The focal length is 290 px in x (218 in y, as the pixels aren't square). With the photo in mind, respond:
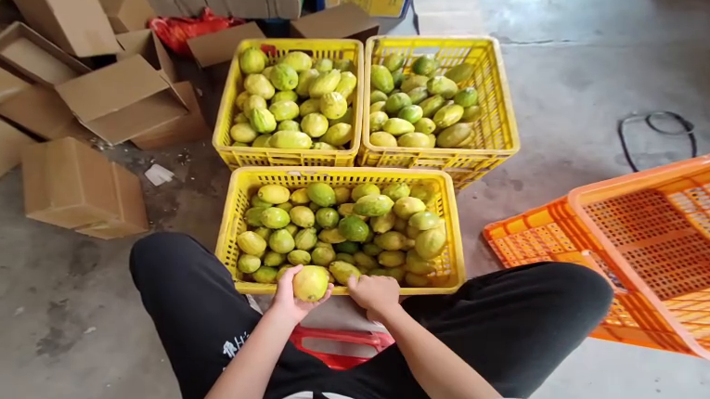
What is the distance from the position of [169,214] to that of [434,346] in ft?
2.780

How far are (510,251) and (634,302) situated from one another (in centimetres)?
25.8

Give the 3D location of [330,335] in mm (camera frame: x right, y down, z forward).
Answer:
(-58, 419, 619)

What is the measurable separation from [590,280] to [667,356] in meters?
0.759

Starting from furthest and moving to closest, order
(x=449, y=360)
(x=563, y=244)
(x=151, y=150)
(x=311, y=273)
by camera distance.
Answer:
(x=151, y=150) > (x=563, y=244) > (x=311, y=273) > (x=449, y=360)

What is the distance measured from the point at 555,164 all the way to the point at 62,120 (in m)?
1.596

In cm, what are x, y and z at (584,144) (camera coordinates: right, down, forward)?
(71.8, -21.7, 112.6)

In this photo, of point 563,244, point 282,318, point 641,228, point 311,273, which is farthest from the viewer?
point 641,228

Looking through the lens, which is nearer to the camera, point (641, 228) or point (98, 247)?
point (98, 247)

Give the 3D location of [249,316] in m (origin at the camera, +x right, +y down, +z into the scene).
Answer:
(-0.156, 0.228, 0.378)

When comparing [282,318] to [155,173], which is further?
[155,173]

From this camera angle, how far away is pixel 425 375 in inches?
12.68

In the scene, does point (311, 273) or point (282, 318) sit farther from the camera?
point (311, 273)

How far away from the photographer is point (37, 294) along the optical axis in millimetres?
689

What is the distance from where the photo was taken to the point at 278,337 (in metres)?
0.355

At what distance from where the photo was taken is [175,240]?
384 millimetres

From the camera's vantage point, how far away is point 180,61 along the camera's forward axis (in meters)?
1.087

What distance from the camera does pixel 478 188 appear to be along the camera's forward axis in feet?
3.191

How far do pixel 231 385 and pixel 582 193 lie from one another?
73.1cm

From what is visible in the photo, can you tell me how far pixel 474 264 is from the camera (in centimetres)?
87.1

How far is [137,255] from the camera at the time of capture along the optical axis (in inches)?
13.85

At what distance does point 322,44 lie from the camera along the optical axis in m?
0.878

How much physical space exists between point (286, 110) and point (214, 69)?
1.780 feet
